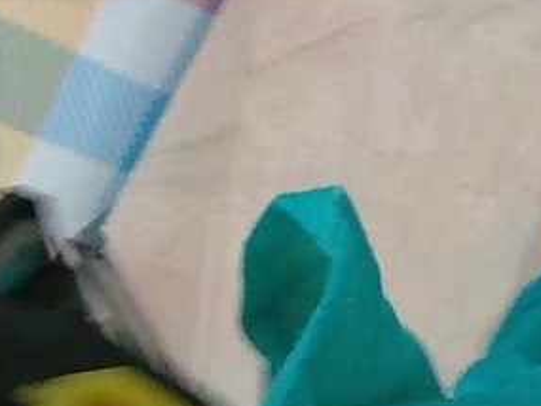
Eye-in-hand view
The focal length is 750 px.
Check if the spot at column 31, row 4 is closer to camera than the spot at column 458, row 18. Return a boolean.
False
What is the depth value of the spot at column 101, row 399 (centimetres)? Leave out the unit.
14.7
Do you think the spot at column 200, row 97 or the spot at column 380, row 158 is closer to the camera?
spot at column 380, row 158
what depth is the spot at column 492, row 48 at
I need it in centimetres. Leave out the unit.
42.1
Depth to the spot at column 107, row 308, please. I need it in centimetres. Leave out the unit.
66.7
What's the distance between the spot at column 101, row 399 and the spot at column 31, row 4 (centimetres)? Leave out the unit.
56.9
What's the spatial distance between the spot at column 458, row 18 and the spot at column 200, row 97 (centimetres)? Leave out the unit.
26.3
